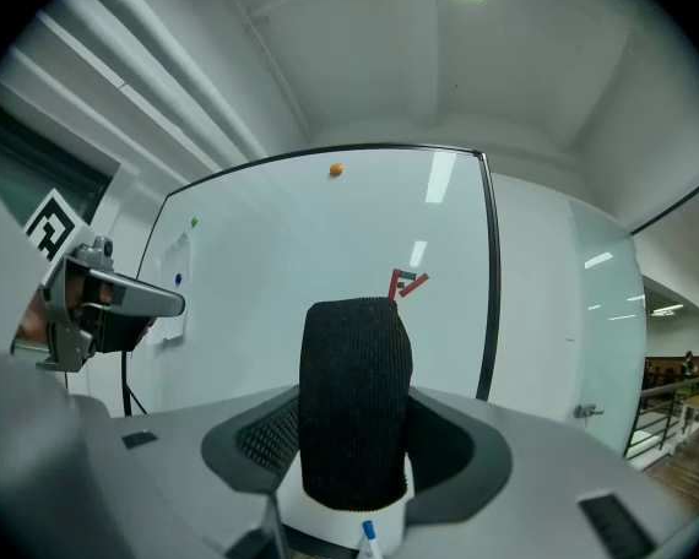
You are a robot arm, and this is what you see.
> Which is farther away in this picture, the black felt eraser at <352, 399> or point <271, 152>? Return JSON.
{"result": "point <271, 152>"}
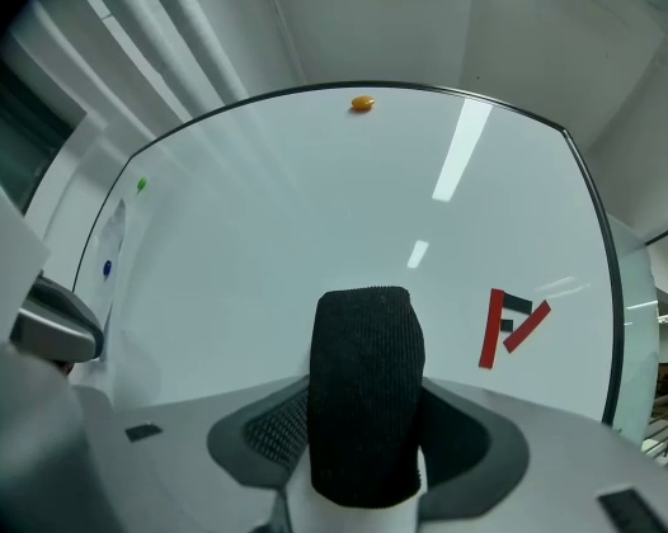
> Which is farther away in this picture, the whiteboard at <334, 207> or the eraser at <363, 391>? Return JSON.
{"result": "whiteboard"}
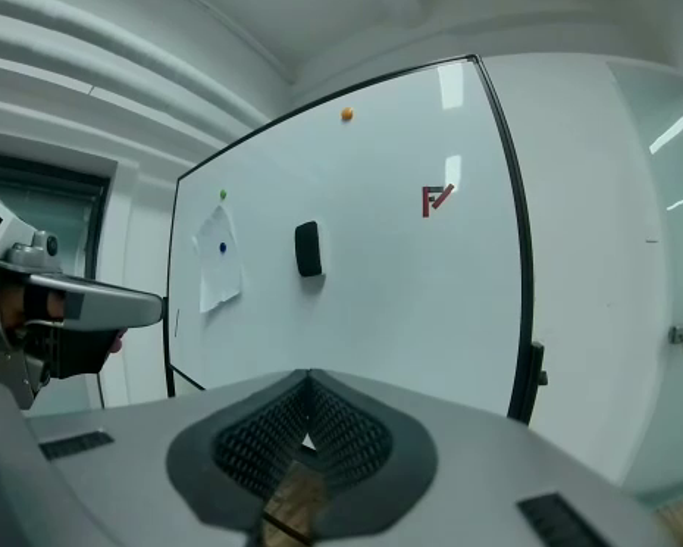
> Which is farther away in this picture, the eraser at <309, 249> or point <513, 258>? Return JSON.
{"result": "eraser at <309, 249>"}
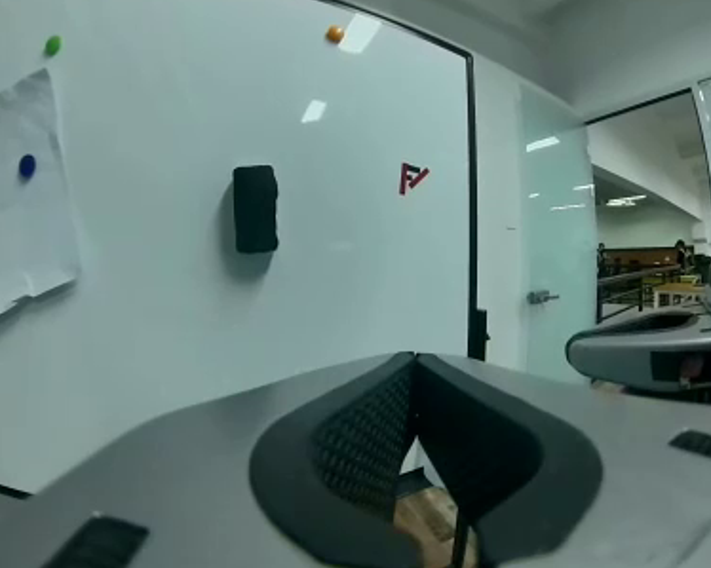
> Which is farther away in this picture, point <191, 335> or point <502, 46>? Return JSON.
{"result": "point <502, 46>"}
